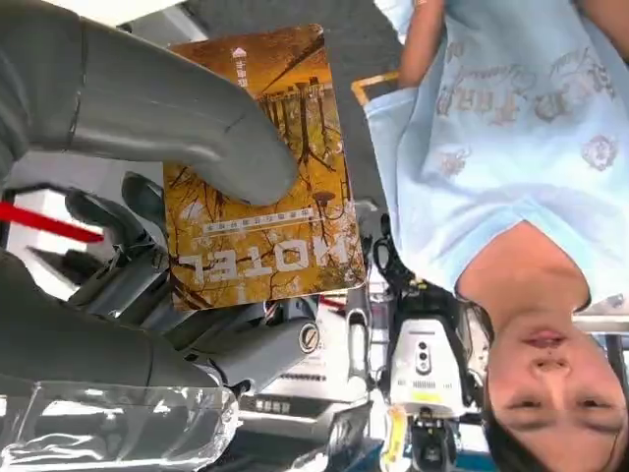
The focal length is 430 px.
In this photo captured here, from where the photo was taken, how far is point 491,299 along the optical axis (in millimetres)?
608

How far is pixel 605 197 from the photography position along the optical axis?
1.851ft

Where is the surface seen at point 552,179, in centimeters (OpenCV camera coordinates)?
(31.3, -7.4, 58.1)

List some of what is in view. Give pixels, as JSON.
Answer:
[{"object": "card", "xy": [271, 234]}]

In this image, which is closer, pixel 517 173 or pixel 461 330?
pixel 517 173

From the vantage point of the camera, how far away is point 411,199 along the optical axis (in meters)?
0.669

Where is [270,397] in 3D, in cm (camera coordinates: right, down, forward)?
(-82.6, 301.2, 783.9)

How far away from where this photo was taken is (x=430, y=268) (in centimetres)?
67.6

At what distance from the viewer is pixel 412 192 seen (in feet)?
2.188

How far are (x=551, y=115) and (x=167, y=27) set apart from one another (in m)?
1.356

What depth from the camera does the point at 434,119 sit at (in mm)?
658

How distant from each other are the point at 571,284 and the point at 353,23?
1371 millimetres

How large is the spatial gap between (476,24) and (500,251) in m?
0.342

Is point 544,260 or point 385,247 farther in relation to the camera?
point 385,247

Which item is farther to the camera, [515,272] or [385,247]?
[385,247]

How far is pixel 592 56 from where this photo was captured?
582mm

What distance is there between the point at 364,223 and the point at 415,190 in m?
3.014

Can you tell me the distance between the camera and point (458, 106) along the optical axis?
640mm
